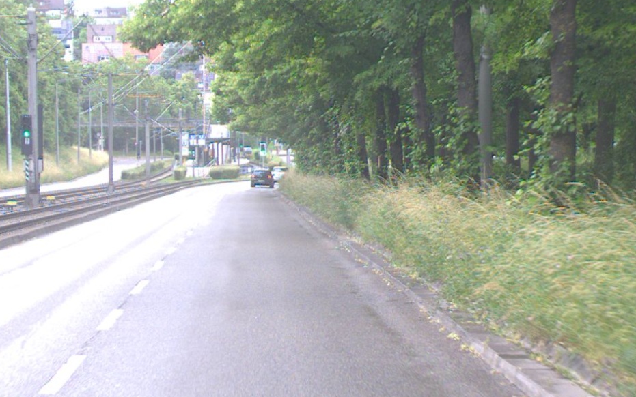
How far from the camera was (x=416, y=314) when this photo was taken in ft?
78.6

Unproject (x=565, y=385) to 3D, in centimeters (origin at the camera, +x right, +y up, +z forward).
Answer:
(158, -119, 1501)

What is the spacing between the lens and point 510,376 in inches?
667

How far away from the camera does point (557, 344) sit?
17.1m

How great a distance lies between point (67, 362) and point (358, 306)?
8010 mm

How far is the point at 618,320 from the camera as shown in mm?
13913

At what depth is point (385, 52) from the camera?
174 feet

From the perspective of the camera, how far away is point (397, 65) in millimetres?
52062

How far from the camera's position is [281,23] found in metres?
58.4

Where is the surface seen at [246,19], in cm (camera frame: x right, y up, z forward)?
(-156, 390, 5122)

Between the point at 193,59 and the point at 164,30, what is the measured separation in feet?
3.40

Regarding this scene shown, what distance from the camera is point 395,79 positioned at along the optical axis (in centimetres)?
5140

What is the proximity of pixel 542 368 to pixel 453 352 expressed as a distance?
9.81 feet

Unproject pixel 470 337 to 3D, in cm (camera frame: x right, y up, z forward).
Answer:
(133, -120, 2044)

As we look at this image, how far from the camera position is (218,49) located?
2110 inches
